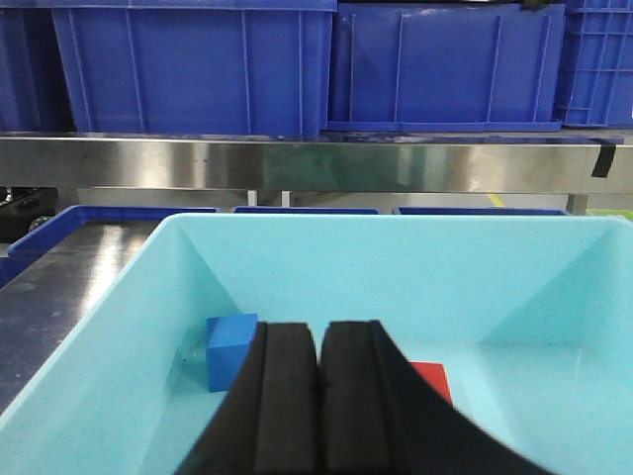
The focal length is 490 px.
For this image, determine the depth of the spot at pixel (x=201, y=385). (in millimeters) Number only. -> 322
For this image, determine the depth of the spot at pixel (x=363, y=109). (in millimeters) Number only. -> 712
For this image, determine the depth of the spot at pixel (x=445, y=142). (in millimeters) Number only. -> 571
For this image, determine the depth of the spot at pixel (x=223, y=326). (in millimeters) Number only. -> 327
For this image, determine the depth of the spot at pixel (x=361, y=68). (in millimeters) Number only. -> 694
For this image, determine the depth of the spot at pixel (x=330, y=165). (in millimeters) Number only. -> 556
